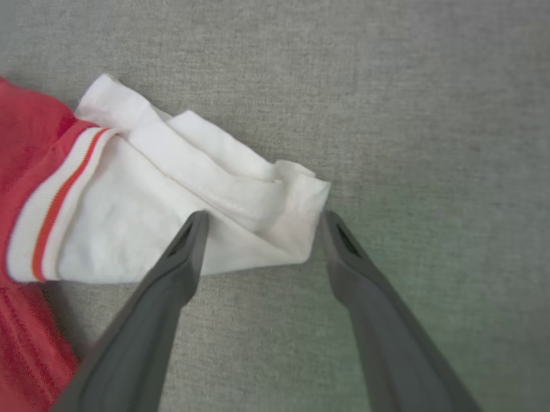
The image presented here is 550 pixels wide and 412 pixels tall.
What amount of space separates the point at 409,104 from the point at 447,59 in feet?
0.075

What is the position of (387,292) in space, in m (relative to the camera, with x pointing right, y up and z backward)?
(0.029, -0.022, -0.074)

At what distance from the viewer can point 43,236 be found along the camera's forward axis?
95 millimetres

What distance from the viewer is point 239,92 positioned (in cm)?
11.7

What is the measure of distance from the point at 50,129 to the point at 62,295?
0.077 metres

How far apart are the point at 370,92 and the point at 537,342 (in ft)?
0.358

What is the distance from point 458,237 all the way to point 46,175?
0.511 ft

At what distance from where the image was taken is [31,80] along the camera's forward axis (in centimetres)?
13.5

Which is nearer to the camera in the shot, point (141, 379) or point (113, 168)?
point (141, 379)

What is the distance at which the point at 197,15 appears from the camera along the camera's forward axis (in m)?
0.124

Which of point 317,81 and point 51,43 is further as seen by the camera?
point 51,43

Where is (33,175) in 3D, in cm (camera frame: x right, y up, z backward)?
(-9.2, 1.2, -10.0)

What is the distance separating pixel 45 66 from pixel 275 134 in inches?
5.08

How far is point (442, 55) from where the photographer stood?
0.356 feet

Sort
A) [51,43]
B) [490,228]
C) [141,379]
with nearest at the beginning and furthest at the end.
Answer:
[141,379] → [490,228] → [51,43]

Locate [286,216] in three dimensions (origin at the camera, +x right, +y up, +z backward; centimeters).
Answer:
(0.4, -0.4, -10.7)

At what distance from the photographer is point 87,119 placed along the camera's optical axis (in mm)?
118

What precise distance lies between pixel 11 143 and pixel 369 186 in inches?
5.55

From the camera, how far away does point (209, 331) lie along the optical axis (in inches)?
4.57

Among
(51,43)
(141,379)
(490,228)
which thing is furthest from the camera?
(51,43)

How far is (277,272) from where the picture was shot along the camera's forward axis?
0.368ft

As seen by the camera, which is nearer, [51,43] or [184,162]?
[184,162]

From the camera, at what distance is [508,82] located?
0.105 metres
